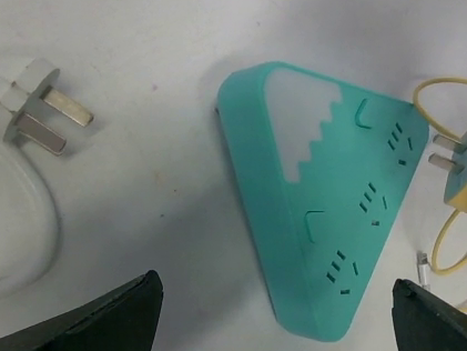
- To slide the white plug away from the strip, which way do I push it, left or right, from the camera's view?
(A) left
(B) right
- (A) left
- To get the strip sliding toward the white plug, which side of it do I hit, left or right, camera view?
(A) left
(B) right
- (B) right
